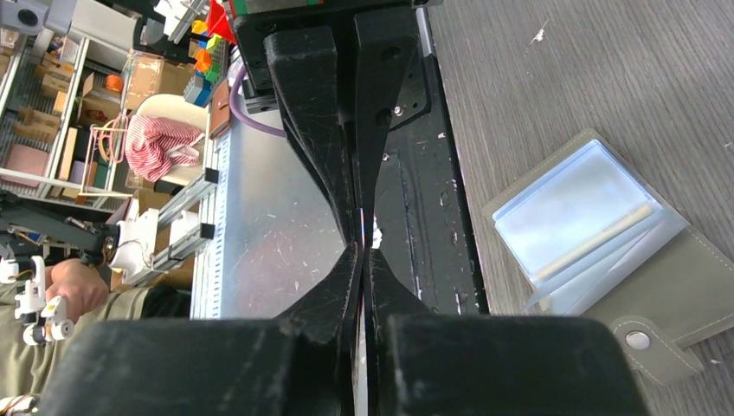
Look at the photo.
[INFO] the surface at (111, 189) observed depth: 3224 mm.
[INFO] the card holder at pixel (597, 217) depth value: 255 mm.
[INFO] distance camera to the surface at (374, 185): 180 mm.
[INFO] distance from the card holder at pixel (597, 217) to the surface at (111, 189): 3822 mm.
